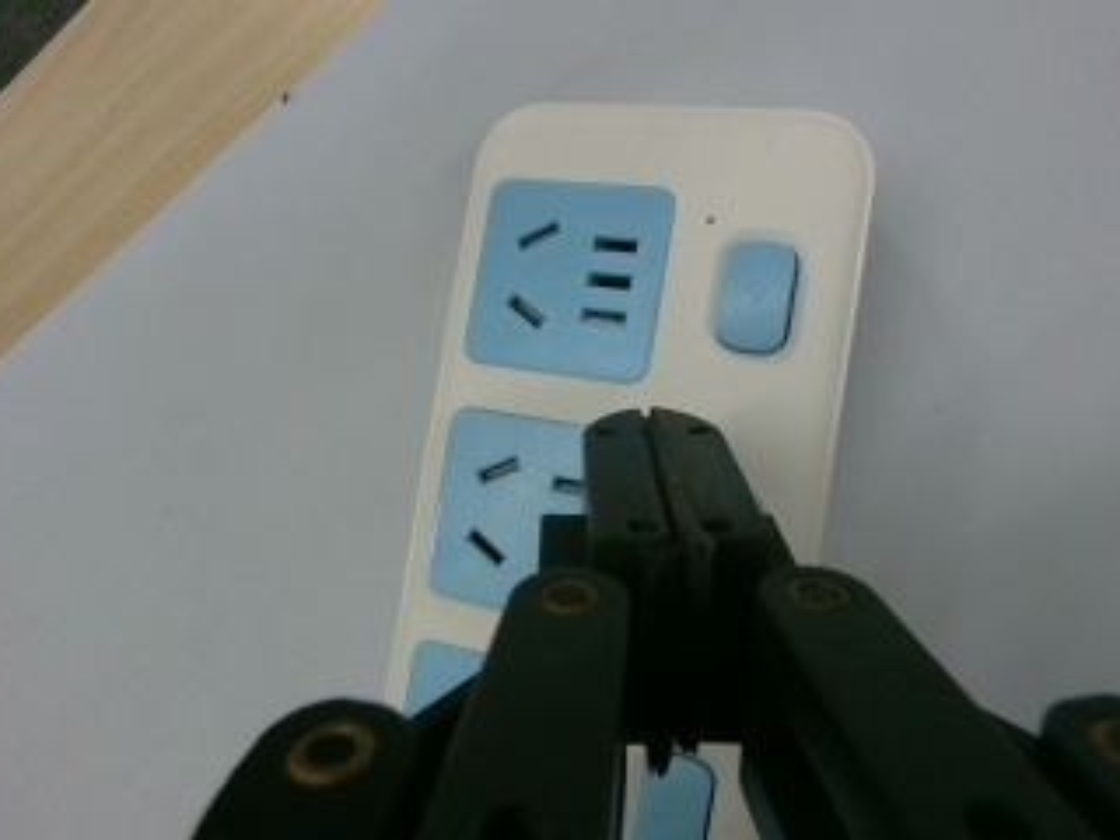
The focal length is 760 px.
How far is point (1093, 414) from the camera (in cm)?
13.5
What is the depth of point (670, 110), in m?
0.132
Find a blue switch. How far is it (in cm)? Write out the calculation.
Location: (754, 295)
Opposite edges: (750, 353), (762, 241)
Size in pixels = sqrt((762 - 750)^2 + (353 - 241)^2) = 113 px
Physical size ≈ 1.9 cm
Depth = focal length * physical size / size in pixels = 760 * 1.9 / 113 = 12.8 cm
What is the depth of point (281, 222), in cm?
18.9
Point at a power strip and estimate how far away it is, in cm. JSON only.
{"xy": [834, 404], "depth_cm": 12.0}
